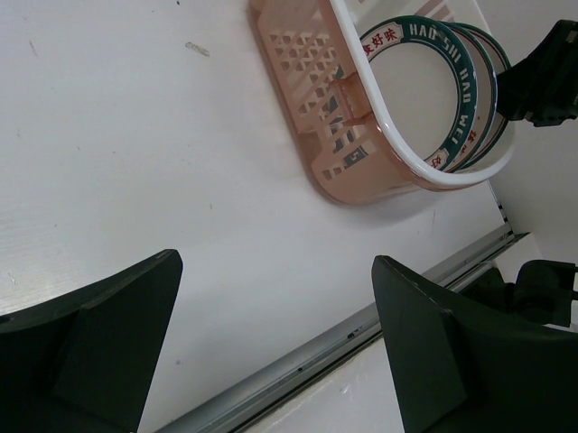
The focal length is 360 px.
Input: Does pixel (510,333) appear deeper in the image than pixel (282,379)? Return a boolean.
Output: false
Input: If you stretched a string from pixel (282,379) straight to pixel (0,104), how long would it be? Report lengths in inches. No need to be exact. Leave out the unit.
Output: 15
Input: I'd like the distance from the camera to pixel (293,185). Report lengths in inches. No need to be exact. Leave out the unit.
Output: 18
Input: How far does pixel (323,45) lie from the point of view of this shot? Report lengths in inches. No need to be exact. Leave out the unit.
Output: 15
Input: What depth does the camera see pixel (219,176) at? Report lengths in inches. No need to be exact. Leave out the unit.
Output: 16
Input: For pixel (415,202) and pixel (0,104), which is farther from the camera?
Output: pixel (415,202)
